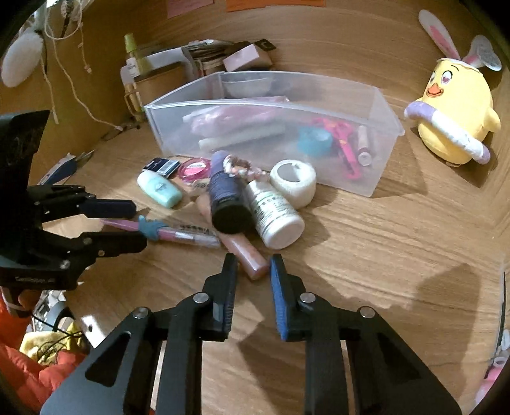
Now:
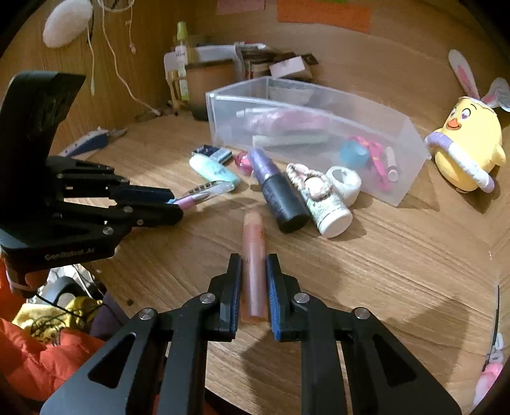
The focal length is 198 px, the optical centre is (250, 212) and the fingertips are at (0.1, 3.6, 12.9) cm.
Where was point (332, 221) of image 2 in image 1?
[276, 230]
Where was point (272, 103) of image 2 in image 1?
[213, 102]
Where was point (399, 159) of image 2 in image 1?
[372, 138]
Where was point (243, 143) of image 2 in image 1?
[193, 149]
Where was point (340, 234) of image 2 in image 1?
[290, 245]
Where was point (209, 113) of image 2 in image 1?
[153, 125]
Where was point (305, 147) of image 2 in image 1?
[258, 142]
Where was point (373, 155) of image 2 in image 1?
[339, 138]
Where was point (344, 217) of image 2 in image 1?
[292, 225]
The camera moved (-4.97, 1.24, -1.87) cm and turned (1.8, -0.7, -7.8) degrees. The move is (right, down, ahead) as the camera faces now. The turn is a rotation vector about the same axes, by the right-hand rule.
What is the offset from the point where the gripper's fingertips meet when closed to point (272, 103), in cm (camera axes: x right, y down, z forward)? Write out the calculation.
In image 1: (213, 102)
Lens distortion: too large to triangulate
Depth by eye ≈ 17.9 cm
Right of the camera ≈ 2.2 cm
Down from the camera ≈ -11.2 cm
Offset = (right, down, depth) - fingertips = (2.2, -11.2, 17.9) - (0.1, 3.6, 12.9) = (2.1, -14.8, 5.0) cm
Would closing now pinch that exact spot? no
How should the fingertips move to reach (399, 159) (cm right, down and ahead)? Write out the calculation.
In image 1: (372, 138)
Lens distortion: too large to triangulate
Depth by eye ≈ 14.4 cm
Right of the camera ≈ 14.2 cm
Down from the camera ≈ -5.1 cm
Offset = (right, down, depth) - fingertips = (14.2, -5.1, 14.4) - (0.1, 3.6, 12.9) = (14.1, -8.7, 1.5) cm
Would closing now pinch that exact spot? no
